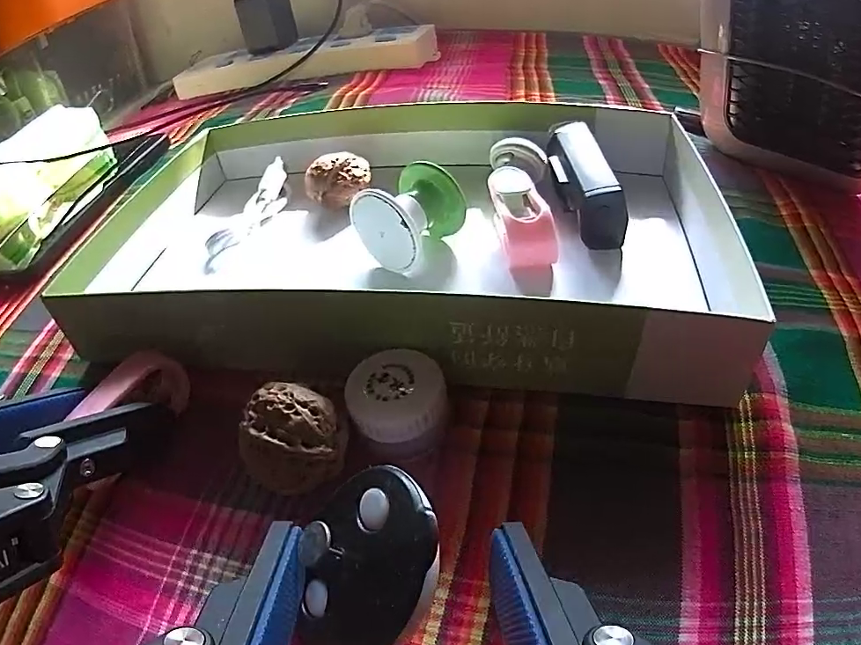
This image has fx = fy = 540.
Operator: The walnut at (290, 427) would vanish from the frame earliest under a pan in which direction, right or left?
Robot: right
Operator: If air were blown at the plaid cloth at (769, 542) from the outside inward toward the photo's middle, which way would the plaid cloth at (769, 542) be pushed, right or left?
Robot: left
Operator: Were the photo printed and hung upside down on a wall, which of the walnut or the black disc-shaped gadget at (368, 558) would be seen nearer the floor?
Robot: the walnut
Operator: Which side edge of the frame is the walnut closest to: right or left?
Robot: left
